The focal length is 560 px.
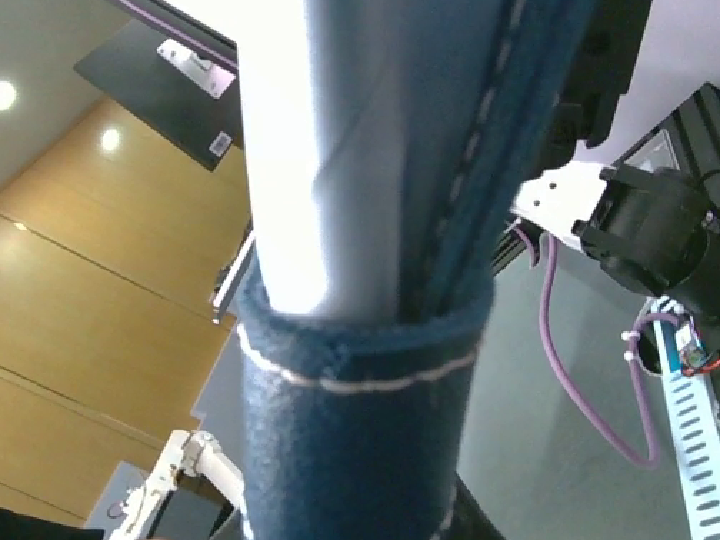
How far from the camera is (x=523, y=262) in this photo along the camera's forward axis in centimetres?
85.4

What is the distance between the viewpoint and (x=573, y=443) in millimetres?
562

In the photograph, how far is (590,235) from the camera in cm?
42.5

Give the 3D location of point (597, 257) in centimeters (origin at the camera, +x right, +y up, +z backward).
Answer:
(18.8, 1.0, -44.2)

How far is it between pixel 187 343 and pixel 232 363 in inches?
11.89

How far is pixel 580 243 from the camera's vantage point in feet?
1.458

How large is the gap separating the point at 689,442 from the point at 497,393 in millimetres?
306

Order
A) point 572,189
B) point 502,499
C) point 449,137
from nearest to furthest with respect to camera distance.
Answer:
point 449,137
point 572,189
point 502,499

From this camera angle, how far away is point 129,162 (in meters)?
3.747

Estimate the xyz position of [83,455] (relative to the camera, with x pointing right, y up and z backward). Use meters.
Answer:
(-1.506, -1.007, -3.025)

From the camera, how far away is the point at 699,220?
16.18 inches

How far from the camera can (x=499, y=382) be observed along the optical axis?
74.8cm

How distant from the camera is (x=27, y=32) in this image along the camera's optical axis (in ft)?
10.240

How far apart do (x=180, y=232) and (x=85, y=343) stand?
924 mm

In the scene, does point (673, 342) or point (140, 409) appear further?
point (140, 409)

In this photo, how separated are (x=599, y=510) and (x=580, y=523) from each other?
23mm

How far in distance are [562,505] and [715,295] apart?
0.241 meters

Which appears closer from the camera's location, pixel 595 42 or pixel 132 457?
pixel 595 42

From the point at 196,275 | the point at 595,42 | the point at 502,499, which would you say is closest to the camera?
the point at 595,42

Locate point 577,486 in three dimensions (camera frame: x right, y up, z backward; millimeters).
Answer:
(203, -201, -529)

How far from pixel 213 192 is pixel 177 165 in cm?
31.4

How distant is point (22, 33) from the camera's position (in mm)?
3096

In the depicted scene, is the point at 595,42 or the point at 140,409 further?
the point at 140,409
